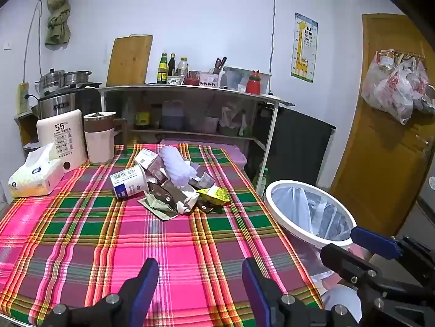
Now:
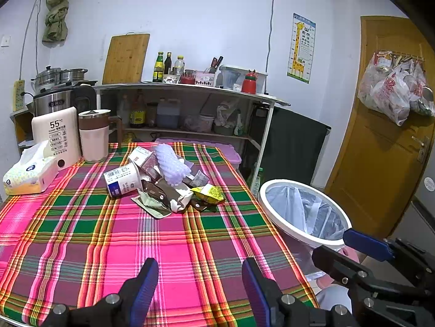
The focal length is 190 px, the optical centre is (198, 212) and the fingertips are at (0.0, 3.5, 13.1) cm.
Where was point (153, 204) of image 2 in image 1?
[160, 205]
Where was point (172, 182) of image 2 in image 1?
[178, 184]
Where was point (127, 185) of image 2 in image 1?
[134, 187]
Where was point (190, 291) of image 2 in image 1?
[196, 292]
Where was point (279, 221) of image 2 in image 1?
[284, 222]
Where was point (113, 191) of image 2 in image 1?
[120, 193]
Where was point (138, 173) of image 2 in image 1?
[144, 175]
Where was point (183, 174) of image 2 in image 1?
[189, 175]
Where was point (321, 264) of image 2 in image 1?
[330, 263]
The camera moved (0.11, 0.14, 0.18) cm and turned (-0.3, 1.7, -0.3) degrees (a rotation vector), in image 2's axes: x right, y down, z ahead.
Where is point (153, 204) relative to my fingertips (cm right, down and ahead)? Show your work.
Match in image 1: (160, 205)
Lens distortion: small
Corrected for the turn = (160, 205) rotated by (0.3, -1.7, 0.3) degrees = (154, 204)
Disparity in x = 154 - 153 = 1 px, too small to triangulate
Depth by eye ≈ 30.7 cm
Right of the camera ≈ -7.4 cm
Down from the camera ≈ -1.4 cm
Offset = (right, down, depth) - fingertips = (-7.4, -1.4, 30.7) - (0.0, 3.5, 13.1) = (-7.4, -4.9, 17.6) cm
Is that point where the fingertips would close? no
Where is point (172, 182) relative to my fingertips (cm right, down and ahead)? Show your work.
Match in image 1: (178, 184)
Lens distortion: small
Corrected for the turn = (178, 184) rotated by (0.3, -1.7, 0.3) degrees = (172, 183)
Disparity in y = 183 - 182 = 1 px, too small to triangulate
Depth by eye ≈ 28.1 cm
Right of the camera ≈ -4.0 cm
Down from the camera ≈ -4.6 cm
Offset = (right, down, depth) - fingertips = (-4.0, -4.6, 28.1) - (0.0, 3.5, 13.1) = (-4.0, -8.1, 15.0) cm
Is that point where the fingertips would close? no
